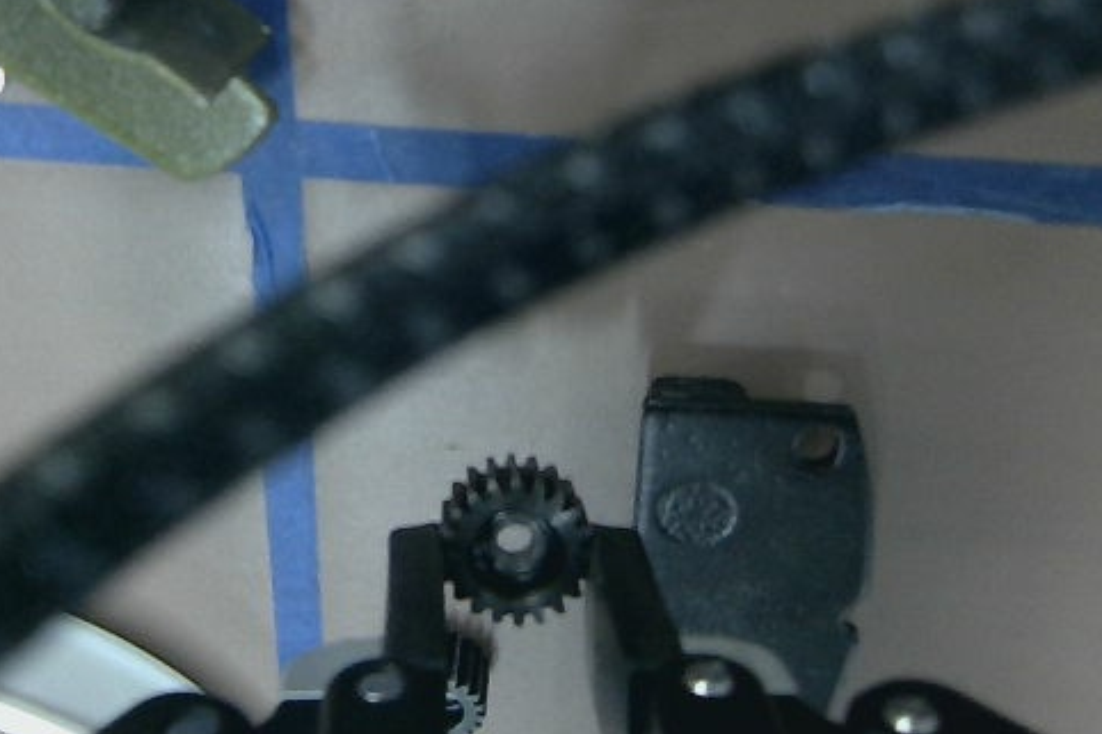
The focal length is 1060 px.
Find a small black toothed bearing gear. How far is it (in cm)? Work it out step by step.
Position in the image: (513, 522)
Opposite edges: (444, 540), (588, 540)
Size in pixels = 588 - 444 = 144 px
Real size ≈ 2.0 cm
Depth = focal length * real size / size in pixels = 1060 * 2.0 / 144 = 14.7 cm
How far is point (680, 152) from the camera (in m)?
0.159
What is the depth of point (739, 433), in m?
0.174
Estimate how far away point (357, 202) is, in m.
0.176
